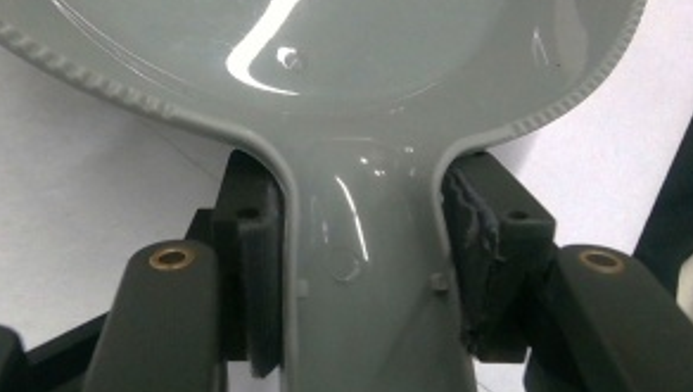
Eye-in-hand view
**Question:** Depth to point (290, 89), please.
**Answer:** 11.9 centimetres

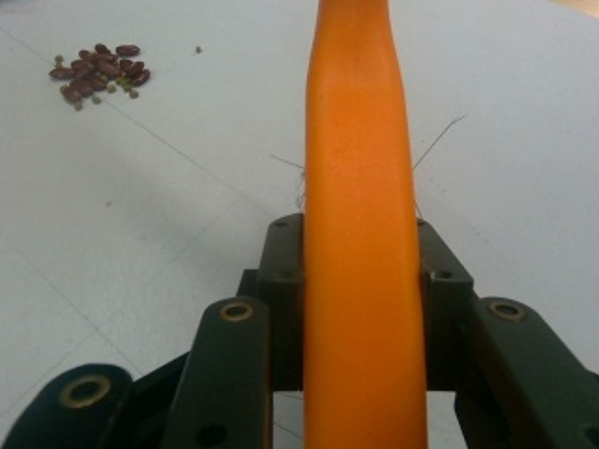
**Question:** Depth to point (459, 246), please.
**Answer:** 20.2 centimetres

